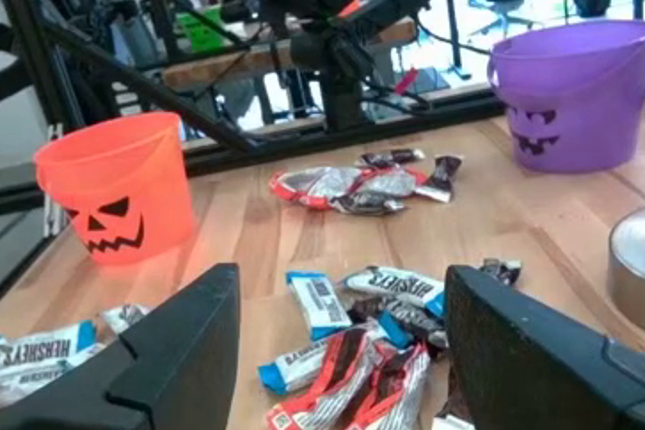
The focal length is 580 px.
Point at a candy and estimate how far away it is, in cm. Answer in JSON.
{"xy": [382, 425], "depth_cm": 29.1}
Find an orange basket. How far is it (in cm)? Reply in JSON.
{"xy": [111, 167], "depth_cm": 51.8}
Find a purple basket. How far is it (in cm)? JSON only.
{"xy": [567, 71], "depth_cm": 49.1}
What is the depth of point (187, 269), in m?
0.525
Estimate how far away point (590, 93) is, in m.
0.496
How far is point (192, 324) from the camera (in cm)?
7.9
